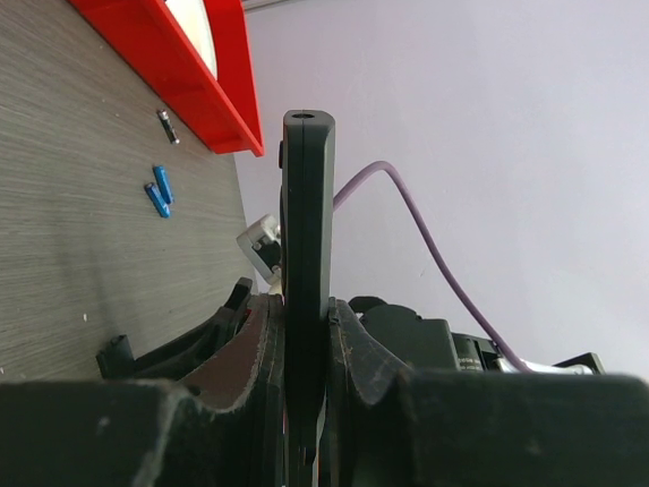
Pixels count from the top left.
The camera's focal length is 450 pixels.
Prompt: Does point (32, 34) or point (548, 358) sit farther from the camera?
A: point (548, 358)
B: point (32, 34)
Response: A

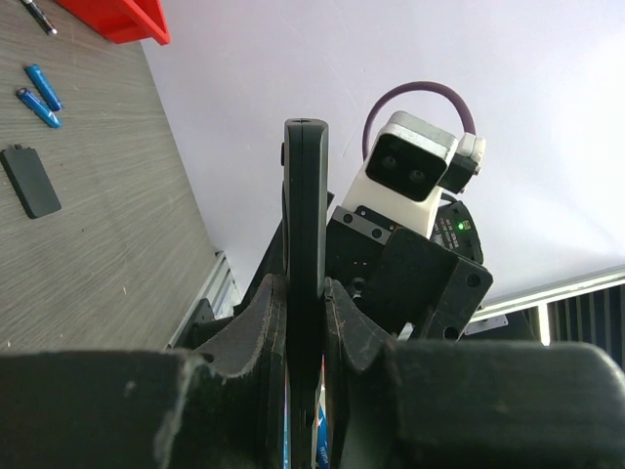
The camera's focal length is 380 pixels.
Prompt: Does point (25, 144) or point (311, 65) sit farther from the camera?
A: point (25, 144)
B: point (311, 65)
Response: B

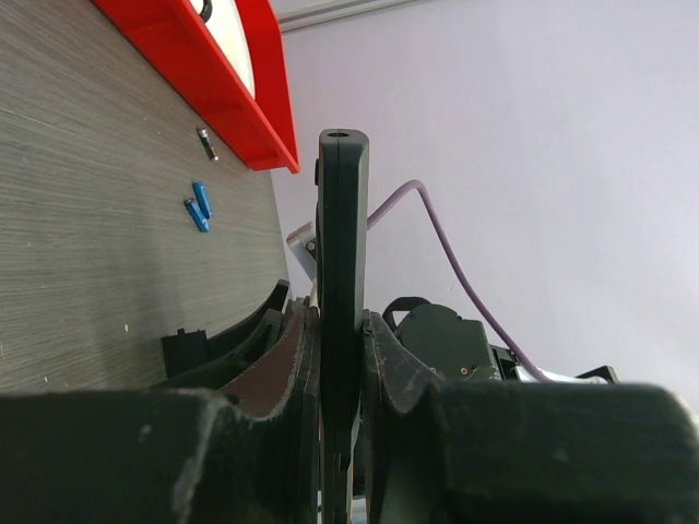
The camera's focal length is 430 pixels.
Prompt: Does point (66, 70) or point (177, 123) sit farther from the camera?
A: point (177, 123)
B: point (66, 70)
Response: A

